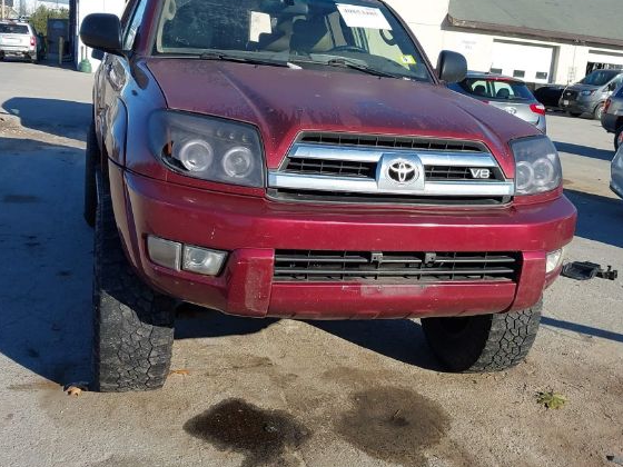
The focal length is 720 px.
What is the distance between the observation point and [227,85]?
315cm

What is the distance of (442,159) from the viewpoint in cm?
291

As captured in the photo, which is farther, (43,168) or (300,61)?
(43,168)

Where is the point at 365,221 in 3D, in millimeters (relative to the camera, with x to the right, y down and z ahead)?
(206, -45, 2717)

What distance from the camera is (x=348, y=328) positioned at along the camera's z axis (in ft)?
14.3

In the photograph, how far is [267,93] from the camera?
3.06 m

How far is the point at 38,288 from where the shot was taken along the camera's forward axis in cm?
458

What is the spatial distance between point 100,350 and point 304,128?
1294 millimetres

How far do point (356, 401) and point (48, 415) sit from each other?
136 centimetres

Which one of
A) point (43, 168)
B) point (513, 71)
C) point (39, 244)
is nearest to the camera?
point (39, 244)

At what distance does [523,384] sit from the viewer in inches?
146

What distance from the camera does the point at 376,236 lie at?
8.97 ft

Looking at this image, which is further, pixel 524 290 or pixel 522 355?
pixel 522 355

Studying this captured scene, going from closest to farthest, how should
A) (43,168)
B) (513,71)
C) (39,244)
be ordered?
(39,244), (43,168), (513,71)

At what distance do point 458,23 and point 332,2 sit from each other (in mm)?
25990

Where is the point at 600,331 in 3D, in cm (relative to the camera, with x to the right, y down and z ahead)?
(183, 63, 448)

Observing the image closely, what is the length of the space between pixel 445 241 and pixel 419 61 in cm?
189

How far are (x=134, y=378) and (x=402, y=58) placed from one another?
2414 mm

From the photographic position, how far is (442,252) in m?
2.87

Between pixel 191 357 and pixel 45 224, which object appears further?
pixel 45 224

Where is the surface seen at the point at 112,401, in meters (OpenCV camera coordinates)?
(-0.88, 0.75, 3.29)

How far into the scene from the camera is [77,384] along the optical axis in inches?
135

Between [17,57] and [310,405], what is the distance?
101 ft
